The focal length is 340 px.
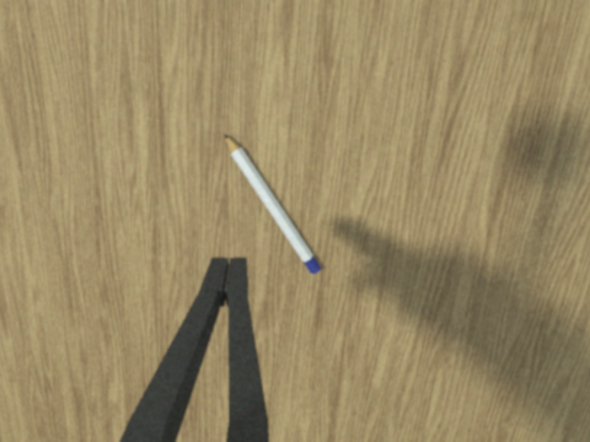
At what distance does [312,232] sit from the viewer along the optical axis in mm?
287

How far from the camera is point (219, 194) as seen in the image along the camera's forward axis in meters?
0.285

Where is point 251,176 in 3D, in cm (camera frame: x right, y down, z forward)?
(-3.5, -3.5, 26.9)

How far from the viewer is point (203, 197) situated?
286 millimetres

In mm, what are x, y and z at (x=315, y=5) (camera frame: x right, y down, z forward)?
(14, -151, 242)

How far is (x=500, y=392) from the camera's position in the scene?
0.313 meters

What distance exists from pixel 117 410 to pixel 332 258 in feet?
0.943

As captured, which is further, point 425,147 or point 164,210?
point 164,210

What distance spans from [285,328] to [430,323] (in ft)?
0.412

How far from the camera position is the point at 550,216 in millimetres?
269

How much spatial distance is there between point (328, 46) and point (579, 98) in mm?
176

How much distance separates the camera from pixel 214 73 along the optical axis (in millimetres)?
259

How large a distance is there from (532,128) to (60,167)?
0.374 m

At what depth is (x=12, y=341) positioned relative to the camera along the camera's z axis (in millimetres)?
346

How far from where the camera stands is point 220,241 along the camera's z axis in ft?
0.971

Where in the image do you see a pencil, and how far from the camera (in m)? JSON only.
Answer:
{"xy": [273, 206], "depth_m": 0.274}
